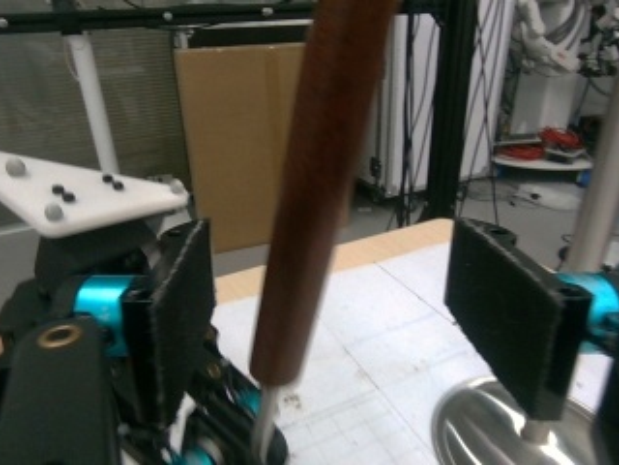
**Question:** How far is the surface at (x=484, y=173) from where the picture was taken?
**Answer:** 2.89 metres.

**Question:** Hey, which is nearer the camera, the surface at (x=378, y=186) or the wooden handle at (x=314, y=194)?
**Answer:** The wooden handle at (x=314, y=194).

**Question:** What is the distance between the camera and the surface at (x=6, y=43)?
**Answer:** 1.95 metres.

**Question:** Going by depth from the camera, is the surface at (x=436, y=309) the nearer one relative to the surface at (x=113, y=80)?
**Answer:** Yes.

